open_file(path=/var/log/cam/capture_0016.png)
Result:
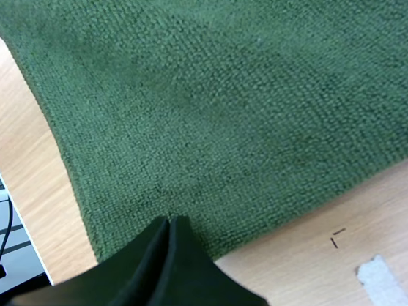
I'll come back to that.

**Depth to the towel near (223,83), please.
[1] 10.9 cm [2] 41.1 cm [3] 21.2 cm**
[1]

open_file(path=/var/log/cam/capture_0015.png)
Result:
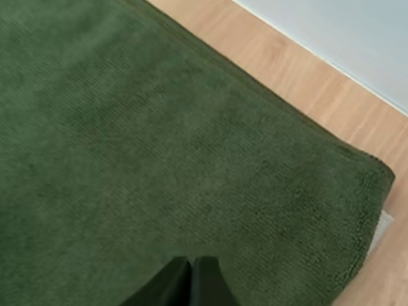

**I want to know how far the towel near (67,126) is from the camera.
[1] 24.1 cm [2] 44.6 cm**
[1]

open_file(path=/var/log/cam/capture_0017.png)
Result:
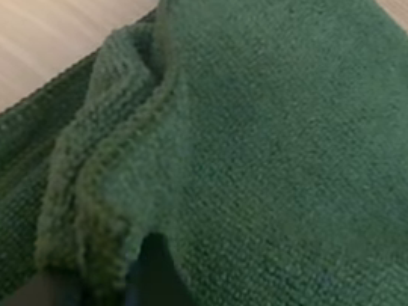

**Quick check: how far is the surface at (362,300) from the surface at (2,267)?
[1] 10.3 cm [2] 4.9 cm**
[1]

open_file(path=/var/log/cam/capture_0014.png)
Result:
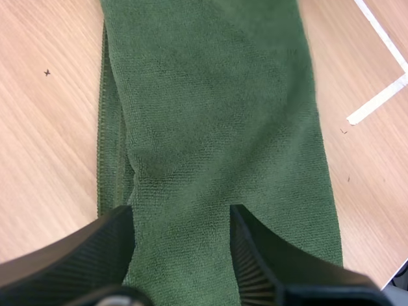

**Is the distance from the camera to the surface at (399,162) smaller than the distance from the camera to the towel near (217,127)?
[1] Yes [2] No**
[2]

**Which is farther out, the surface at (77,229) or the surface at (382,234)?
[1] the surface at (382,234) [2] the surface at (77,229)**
[1]

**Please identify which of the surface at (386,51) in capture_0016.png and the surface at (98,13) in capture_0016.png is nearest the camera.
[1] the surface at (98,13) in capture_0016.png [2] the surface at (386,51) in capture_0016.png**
[2]

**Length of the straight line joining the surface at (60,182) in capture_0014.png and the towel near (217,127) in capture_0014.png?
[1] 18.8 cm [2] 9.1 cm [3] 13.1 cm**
[3]

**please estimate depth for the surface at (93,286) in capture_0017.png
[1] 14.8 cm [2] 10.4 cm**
[2]

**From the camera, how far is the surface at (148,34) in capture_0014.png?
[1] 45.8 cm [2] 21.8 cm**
[2]

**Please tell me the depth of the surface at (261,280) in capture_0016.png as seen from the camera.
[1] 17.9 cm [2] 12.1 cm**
[2]

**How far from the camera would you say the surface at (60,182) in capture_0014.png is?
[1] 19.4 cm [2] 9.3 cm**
[1]

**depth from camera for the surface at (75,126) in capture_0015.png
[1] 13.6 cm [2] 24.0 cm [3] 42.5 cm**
[2]

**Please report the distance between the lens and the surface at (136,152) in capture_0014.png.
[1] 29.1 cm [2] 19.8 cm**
[2]

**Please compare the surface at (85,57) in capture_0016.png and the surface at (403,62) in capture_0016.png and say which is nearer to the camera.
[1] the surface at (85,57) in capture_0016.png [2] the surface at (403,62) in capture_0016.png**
[2]

